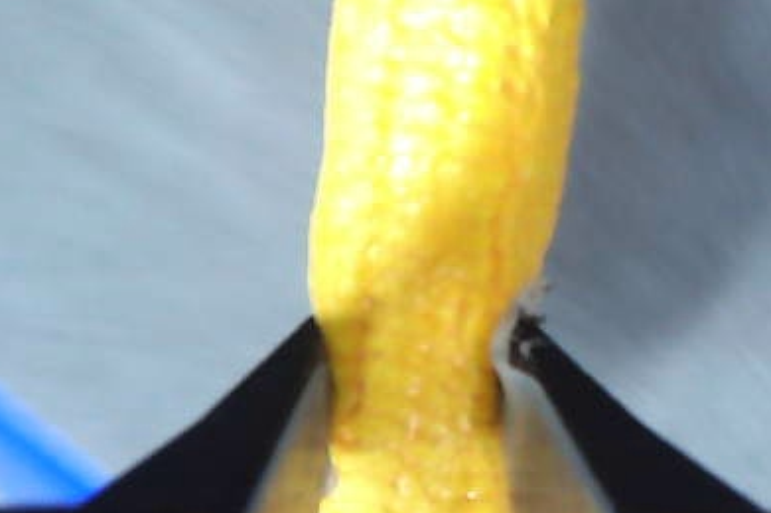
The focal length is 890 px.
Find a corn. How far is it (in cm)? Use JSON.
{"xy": [444, 93], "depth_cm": 10.6}
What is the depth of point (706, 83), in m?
0.20
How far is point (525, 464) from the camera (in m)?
0.11
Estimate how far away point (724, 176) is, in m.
0.20
